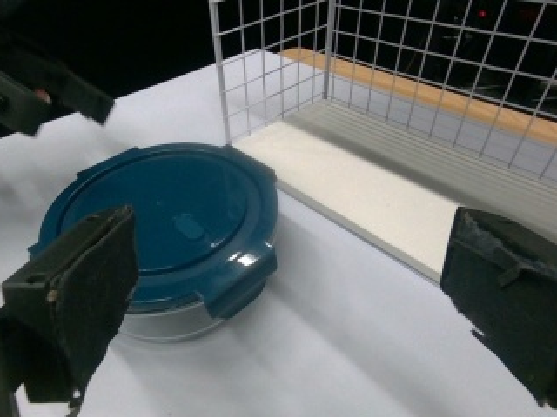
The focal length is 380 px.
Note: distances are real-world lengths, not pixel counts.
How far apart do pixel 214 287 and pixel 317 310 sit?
0.094 meters

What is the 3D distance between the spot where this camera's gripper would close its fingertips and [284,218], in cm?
21.2

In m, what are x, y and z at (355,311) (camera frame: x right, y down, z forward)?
(0.051, 0.069, 0.255)

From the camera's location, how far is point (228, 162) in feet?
0.876

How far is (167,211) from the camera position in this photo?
0.743ft

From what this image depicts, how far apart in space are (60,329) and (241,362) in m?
0.185

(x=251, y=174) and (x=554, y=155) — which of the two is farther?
(x=554, y=155)

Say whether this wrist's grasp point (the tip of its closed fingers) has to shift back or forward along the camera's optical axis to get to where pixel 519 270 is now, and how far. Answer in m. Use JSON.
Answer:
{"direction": "back", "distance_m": 0.041}

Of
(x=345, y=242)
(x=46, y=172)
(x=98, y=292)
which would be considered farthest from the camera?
(x=46, y=172)

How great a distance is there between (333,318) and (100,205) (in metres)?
0.167

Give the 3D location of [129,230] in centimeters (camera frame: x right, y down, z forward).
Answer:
(-3.5, 0.5, 8.6)

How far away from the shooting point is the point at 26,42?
0.885 feet

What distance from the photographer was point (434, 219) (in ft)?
0.991

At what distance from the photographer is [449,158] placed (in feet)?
1.192

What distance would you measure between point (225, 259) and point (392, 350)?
12.0 cm

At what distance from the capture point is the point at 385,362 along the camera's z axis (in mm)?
229

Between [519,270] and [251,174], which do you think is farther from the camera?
[251,174]

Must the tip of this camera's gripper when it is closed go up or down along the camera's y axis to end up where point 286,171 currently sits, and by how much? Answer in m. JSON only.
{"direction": "up", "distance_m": 0.041}

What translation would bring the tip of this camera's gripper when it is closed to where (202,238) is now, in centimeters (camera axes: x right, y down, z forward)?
(-4.3, 1.1, 9.6)

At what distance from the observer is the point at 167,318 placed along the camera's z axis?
0.198 m

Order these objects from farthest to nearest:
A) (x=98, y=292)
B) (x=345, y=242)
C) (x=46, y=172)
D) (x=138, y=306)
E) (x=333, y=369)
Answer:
(x=46, y=172)
(x=345, y=242)
(x=333, y=369)
(x=138, y=306)
(x=98, y=292)

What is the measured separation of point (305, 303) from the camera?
0.854ft

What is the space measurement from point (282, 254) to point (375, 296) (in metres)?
0.073

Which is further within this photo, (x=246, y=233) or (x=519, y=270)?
(x=246, y=233)

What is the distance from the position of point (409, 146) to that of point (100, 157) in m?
0.321

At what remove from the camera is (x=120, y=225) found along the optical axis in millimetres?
82

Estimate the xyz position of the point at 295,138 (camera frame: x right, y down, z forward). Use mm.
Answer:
(16, -73, 394)
